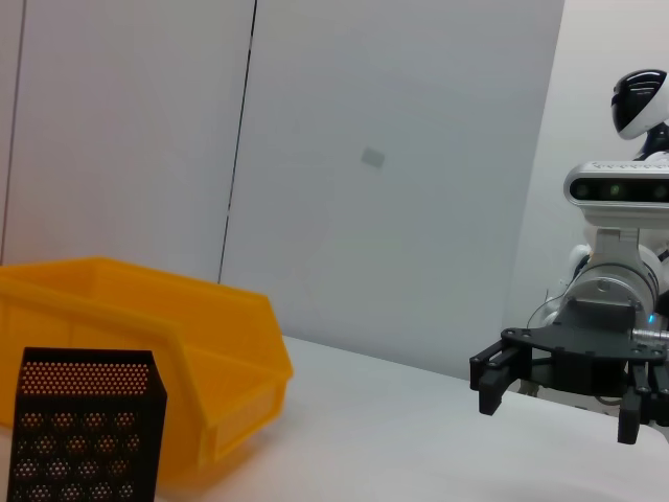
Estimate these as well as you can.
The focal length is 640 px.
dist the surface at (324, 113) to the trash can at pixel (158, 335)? 519 mm
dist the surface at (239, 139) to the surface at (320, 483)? 547 mm
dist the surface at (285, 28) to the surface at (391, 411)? 531 mm
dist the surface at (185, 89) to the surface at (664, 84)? 1594 mm
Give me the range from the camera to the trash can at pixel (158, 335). 425 mm
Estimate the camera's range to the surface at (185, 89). 759 mm
